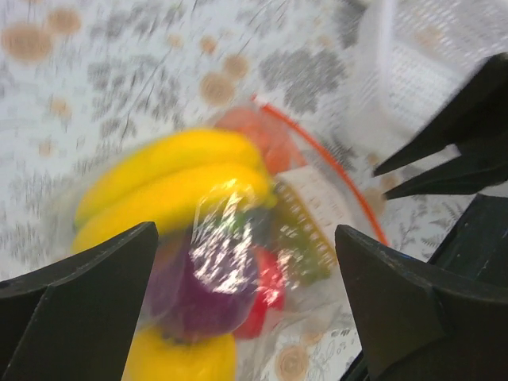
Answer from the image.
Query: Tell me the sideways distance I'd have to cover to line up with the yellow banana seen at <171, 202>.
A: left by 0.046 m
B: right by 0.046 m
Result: A: left by 0.046 m
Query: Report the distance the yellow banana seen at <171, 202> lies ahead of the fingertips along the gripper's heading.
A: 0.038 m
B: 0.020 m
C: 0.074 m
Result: A: 0.038 m
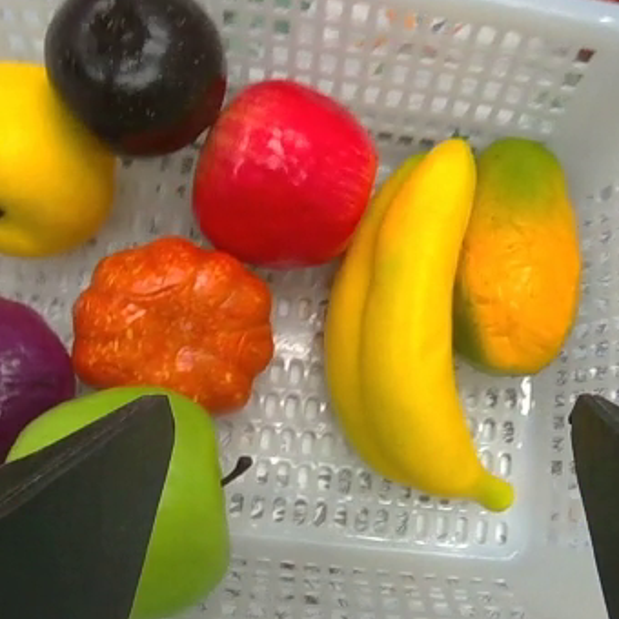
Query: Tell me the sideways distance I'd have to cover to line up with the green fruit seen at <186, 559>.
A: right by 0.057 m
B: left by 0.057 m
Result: B: left by 0.057 m
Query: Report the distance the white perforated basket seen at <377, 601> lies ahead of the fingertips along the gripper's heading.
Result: 0.023 m
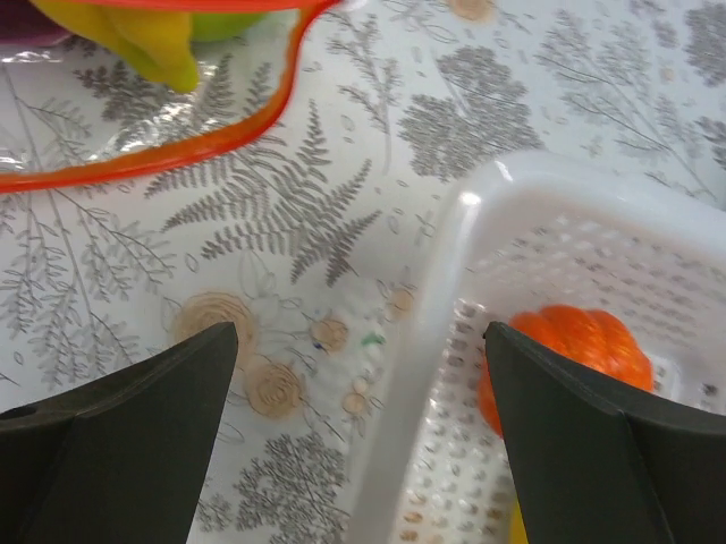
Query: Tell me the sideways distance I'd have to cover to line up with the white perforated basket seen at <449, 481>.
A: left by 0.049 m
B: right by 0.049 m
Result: B: right by 0.049 m
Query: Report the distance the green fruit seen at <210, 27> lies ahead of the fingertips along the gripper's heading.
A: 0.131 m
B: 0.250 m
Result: A: 0.131 m
